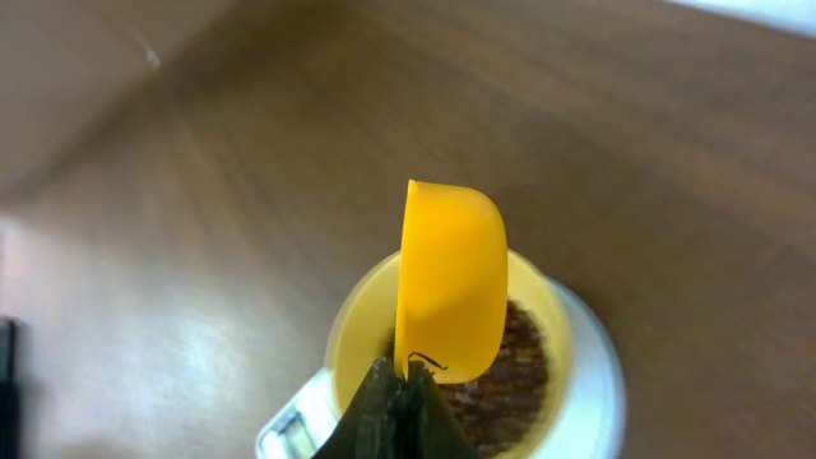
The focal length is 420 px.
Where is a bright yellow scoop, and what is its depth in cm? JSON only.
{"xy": [451, 305], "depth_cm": 10.8}
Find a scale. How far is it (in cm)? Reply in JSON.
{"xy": [584, 437], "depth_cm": 19.7}
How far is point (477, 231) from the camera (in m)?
0.118
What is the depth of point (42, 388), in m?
0.433
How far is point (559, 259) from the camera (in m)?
0.283
